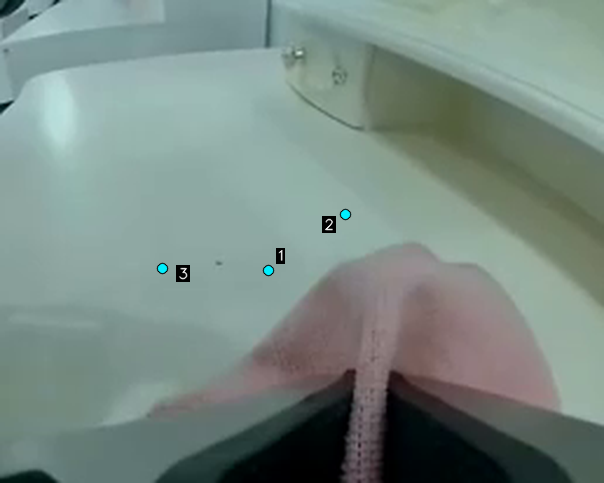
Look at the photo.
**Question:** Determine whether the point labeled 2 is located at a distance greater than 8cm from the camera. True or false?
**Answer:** True

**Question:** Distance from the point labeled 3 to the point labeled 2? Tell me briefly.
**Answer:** Just about 10.2cm.

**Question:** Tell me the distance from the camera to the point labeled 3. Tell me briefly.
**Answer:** The depth is 17.1cm.

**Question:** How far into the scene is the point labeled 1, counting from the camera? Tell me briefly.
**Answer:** Roughly 17.1cm.

